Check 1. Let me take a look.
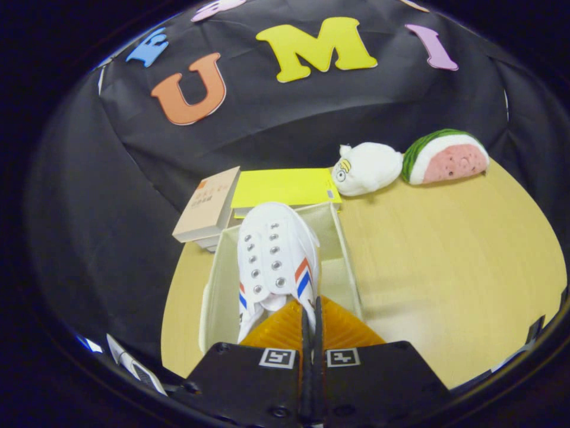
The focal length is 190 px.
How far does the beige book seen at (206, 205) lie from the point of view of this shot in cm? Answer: 45.7 cm.
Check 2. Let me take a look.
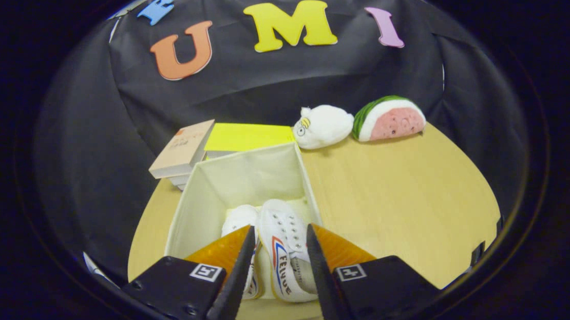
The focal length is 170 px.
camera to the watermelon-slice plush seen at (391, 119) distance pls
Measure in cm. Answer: 42.0 cm.
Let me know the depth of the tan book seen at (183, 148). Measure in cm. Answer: 39.6 cm.
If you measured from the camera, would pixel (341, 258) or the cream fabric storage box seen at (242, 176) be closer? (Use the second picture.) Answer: Pixel (341, 258).
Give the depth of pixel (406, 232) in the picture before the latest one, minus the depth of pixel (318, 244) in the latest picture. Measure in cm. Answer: 23.9 cm.
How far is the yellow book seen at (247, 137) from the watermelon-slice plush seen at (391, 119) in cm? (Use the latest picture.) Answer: 44.5 cm.
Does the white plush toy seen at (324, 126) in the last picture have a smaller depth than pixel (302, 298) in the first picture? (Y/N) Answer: N.
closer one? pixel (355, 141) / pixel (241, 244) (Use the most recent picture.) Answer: Pixel (241, 244).
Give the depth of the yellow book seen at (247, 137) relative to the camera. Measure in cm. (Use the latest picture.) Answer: 46.4 cm.
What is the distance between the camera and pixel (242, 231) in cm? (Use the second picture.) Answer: 13.4 cm.
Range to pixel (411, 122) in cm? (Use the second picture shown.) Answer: 41.9 cm.
